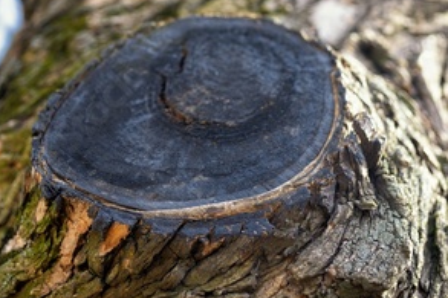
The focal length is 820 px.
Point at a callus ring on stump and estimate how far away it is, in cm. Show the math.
Position in the image: (193, 121)
Endpoints: (34, 155), (340, 87)
Size in pixels = √((340 − 34)² + (155 − 87)²) = 313 px
Physical size ≈ 20.1 cm
Distance = focal length × physical size ÷ size in pixels = 820 × 20.1 ÷ 313 = 52.7 cm
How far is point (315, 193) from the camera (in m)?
0.49
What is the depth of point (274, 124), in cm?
52.2
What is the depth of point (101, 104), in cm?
54.7
